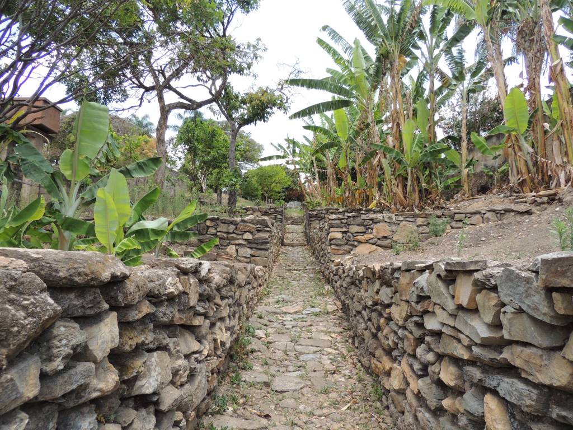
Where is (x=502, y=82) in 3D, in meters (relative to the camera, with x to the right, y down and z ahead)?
(5.09, -3.14, 8.36)

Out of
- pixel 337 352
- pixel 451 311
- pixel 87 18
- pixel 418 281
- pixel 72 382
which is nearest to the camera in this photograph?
pixel 72 382

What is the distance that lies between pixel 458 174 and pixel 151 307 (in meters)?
11.7

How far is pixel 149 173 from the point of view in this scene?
4203 mm

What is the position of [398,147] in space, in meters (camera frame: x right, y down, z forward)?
(3.03, -1.83, 9.61)

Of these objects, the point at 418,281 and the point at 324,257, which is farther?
the point at 324,257

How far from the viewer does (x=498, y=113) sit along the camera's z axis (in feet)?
49.7

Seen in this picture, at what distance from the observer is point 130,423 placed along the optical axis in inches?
69.0

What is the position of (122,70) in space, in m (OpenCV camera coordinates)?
(-3.88, -3.42, 8.39)

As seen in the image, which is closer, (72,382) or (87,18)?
(72,382)

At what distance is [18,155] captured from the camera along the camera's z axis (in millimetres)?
3541

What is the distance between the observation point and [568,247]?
9.68ft

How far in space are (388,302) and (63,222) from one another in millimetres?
3316

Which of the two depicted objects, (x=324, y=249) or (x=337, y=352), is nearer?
(x=337, y=352)

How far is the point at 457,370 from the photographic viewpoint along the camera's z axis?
7.23 feet

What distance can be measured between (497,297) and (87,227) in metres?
3.38

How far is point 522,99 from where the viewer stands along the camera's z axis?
24.1 ft

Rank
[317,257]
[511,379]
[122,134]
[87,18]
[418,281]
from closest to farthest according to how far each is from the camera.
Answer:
1. [511,379]
2. [418,281]
3. [87,18]
4. [317,257]
5. [122,134]

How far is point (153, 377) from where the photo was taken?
199cm

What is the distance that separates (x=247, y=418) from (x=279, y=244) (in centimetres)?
1101

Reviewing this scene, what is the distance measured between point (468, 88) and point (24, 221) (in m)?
11.7

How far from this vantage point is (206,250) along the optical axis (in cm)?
527

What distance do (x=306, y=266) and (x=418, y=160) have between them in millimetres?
4926
